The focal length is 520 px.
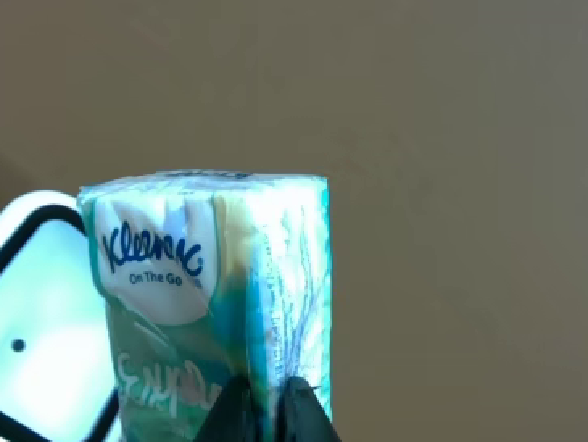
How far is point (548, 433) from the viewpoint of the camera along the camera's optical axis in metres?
0.374

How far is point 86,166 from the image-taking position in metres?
0.269

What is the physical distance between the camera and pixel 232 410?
0.078 metres

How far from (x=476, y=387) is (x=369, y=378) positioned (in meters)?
0.070

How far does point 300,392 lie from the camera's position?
0.279 ft

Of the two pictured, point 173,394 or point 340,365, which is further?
point 340,365

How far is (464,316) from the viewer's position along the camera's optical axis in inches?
12.53

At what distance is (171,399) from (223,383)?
0.56 inches

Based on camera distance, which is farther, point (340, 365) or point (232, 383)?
point (340, 365)

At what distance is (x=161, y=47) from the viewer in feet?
0.773

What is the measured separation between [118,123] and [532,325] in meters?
0.263

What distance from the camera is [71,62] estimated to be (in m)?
0.239

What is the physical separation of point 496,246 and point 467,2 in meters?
0.131

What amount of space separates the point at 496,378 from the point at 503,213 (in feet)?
0.414

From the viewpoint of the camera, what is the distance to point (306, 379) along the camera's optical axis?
9.7 cm

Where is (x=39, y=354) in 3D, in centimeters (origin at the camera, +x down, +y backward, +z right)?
(4.9, -18.9, -9.4)

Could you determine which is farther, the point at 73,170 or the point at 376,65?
the point at 73,170

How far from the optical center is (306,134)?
0.846 ft

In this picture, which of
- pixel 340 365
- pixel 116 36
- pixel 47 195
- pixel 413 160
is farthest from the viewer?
pixel 340 365

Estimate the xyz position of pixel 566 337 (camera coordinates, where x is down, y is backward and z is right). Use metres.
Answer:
(0.071, -0.325, 0.165)

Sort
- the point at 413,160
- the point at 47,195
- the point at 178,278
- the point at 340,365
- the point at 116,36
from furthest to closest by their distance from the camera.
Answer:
the point at 340,365 > the point at 413,160 > the point at 116,36 > the point at 47,195 > the point at 178,278

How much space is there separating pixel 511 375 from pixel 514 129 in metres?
0.171

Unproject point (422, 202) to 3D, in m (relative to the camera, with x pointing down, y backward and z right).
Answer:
(-0.010, -0.277, 0.067)
